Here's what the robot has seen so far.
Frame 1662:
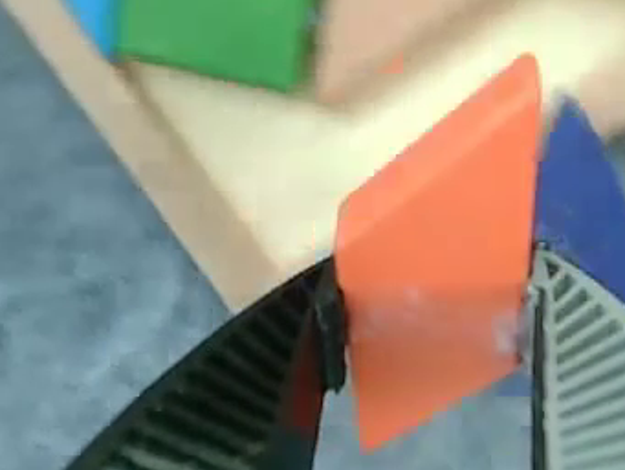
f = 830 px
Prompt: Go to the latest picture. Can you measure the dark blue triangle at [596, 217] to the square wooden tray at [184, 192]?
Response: 8.1 cm

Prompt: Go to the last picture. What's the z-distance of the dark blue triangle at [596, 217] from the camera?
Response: 15.2 cm

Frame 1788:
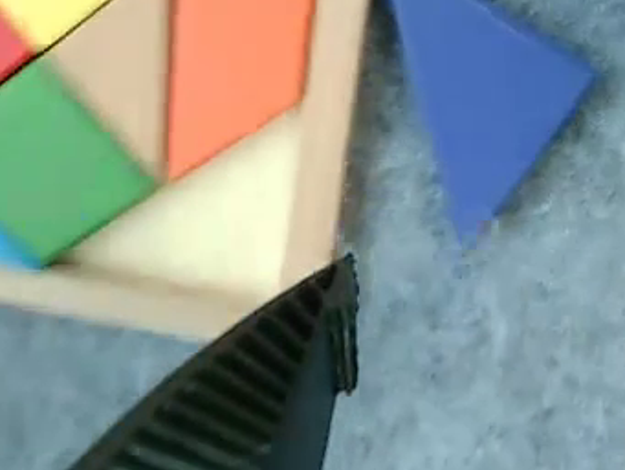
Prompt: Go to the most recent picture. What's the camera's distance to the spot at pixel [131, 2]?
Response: 15.7 cm

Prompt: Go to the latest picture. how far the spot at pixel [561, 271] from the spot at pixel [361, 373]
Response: 5.3 cm

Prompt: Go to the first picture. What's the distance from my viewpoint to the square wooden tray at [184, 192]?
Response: 16.8 cm

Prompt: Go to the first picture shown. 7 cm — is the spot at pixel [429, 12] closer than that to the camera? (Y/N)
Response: N

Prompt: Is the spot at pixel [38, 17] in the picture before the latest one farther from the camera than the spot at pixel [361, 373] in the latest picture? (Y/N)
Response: N

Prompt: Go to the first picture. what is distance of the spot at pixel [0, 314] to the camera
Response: 19.2 cm

